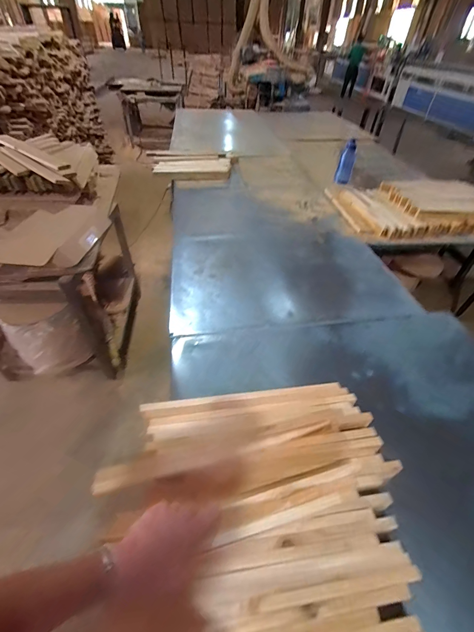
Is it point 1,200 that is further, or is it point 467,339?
point 1,200

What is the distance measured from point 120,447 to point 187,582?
1.114 metres

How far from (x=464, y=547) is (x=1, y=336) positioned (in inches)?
85.30

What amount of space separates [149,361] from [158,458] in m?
1.189

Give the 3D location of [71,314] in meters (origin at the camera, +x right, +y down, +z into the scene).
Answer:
(-0.774, -0.007, 1.348)

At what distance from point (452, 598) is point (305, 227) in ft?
4.683

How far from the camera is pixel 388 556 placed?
525 mm

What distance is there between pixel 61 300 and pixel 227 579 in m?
1.221

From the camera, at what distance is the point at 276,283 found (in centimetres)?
123.2

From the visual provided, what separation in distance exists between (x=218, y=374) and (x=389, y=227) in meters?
1.254

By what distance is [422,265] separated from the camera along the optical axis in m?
2.033

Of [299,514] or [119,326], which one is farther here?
[119,326]

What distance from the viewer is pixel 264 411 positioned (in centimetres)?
71.0

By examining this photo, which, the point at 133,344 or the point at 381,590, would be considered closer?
the point at 381,590

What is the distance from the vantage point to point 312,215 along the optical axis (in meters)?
1.681

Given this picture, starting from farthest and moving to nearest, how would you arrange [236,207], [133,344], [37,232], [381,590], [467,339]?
[133,344] > [236,207] > [37,232] > [467,339] > [381,590]

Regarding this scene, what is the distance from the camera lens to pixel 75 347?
4.698 feet

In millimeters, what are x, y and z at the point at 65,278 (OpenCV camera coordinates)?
(-721, -159, 1217)

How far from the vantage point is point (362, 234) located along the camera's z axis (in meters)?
1.519

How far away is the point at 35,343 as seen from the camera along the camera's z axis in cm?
128.1

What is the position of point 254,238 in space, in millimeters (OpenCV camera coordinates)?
(88, -399, 1482)

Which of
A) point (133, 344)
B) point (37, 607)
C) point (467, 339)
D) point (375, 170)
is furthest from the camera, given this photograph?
point (375, 170)

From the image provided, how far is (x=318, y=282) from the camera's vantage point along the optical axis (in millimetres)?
1221
